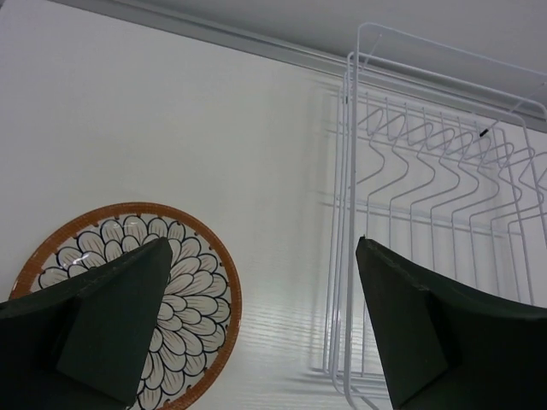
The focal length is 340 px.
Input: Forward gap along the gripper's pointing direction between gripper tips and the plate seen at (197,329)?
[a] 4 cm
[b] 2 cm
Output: [a]
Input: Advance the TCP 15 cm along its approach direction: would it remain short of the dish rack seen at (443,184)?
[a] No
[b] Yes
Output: [b]
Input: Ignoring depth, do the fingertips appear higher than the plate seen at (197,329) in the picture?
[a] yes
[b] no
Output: [a]
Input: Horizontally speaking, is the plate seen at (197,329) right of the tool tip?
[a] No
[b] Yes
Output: [a]
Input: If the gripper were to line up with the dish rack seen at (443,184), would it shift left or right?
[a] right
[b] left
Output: [a]
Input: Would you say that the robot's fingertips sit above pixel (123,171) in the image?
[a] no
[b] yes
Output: [a]
